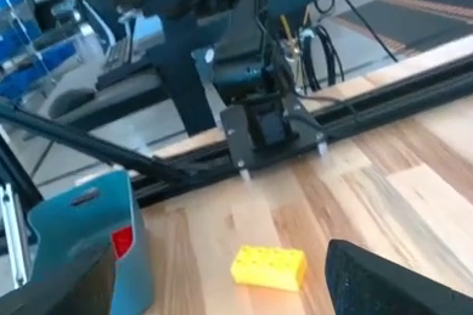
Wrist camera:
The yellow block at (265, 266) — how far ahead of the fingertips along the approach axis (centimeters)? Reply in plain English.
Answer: The axial distance from the jaws to the yellow block at (265, 266) is 21.9 cm.
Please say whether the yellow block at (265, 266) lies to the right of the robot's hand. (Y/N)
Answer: Y
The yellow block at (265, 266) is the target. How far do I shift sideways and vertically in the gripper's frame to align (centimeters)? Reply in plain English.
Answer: The in-plane displacement from the gripper axis to the yellow block at (265, 266) amounts to 6.2 cm right and 13.7 cm down.
